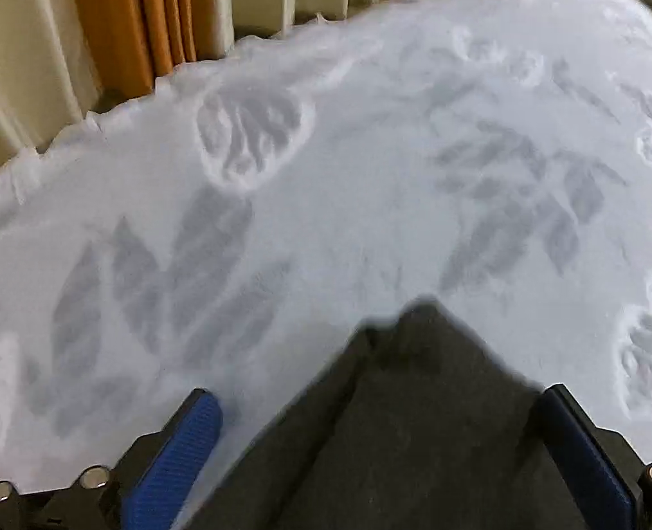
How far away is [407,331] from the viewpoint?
114 mm

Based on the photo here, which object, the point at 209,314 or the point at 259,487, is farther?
the point at 209,314

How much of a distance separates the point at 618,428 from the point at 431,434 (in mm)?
72

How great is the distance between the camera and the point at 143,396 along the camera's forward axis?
9.9cm

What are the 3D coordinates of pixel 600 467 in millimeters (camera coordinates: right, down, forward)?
(57, 44, 62)

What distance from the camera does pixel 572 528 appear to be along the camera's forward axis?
0.280 ft

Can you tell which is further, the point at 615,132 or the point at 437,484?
the point at 615,132

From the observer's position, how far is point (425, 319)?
0.383ft

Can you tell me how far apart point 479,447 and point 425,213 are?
8.0 cm

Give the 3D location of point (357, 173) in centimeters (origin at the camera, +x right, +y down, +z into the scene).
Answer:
(1.1, -3.3, 14.1)

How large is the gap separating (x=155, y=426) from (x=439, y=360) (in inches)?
3.27

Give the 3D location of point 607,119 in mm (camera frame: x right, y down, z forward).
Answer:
(167, -92, 187)

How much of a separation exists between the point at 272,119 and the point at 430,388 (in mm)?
115

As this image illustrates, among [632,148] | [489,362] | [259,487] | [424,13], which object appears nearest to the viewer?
[259,487]

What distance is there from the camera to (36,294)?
4.26 inches

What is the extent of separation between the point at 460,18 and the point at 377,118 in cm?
14.0

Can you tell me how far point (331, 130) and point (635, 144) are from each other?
18.7 cm

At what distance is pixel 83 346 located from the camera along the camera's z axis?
103mm

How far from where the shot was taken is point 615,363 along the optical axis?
11.4 cm

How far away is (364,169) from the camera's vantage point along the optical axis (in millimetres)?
142

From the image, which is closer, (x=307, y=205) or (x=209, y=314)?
(x=209, y=314)

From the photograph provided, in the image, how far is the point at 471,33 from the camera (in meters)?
0.209

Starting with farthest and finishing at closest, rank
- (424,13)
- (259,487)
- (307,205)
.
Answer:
1. (424,13)
2. (307,205)
3. (259,487)
